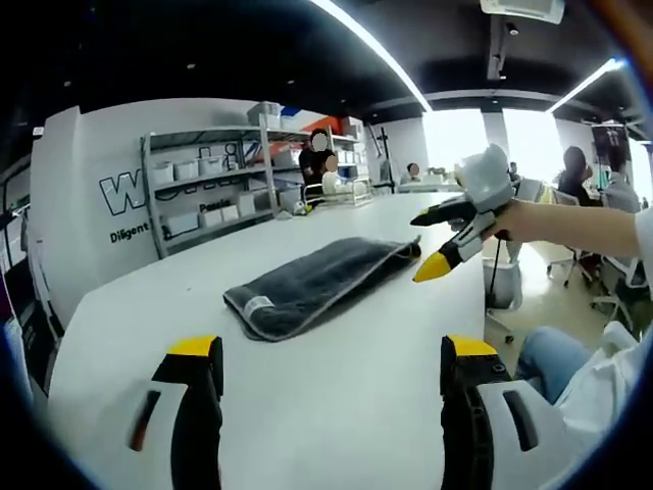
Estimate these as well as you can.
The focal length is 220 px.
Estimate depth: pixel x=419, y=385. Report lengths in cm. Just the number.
16.5
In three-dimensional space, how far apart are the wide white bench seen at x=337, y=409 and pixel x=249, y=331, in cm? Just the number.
18.3
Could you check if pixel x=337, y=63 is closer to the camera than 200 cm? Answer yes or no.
no
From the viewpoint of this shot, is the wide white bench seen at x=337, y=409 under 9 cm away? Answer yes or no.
no
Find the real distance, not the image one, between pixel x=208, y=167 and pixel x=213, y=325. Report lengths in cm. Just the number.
240.2
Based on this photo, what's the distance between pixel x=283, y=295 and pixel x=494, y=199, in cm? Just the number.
33.2
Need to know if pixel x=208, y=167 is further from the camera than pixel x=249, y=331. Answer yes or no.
yes
